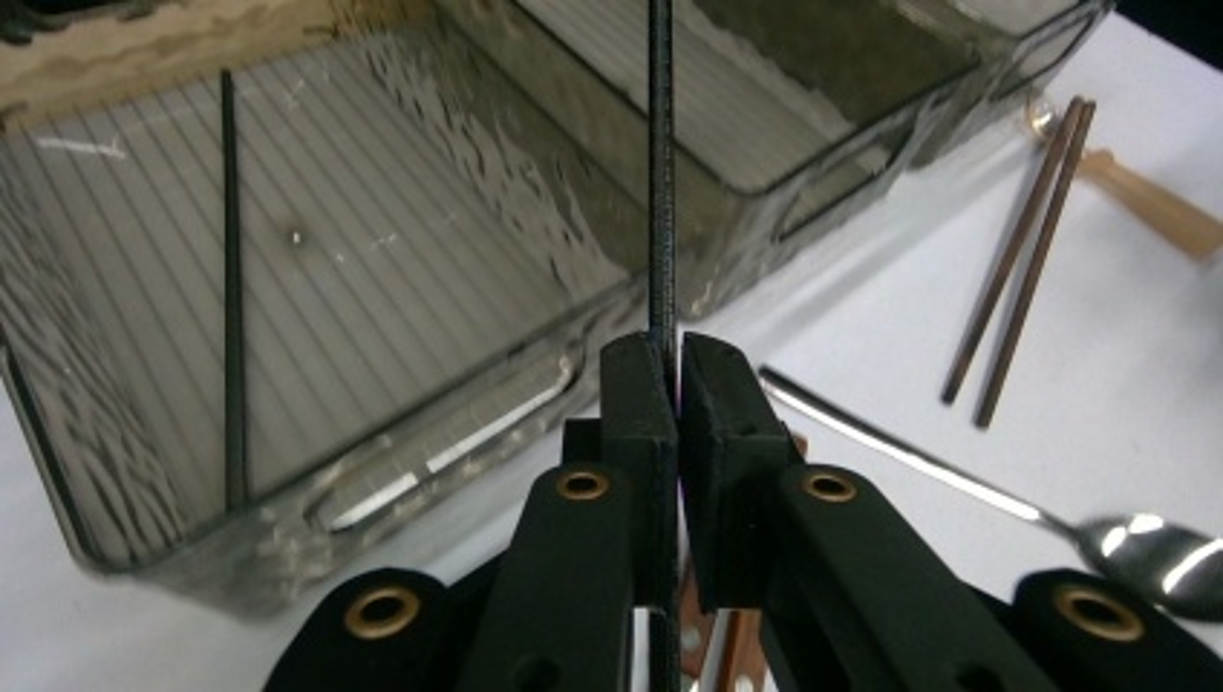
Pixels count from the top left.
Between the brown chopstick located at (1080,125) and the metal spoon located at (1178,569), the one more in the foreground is the metal spoon.
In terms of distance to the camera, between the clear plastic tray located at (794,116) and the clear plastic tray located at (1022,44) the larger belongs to the clear plastic tray located at (794,116).
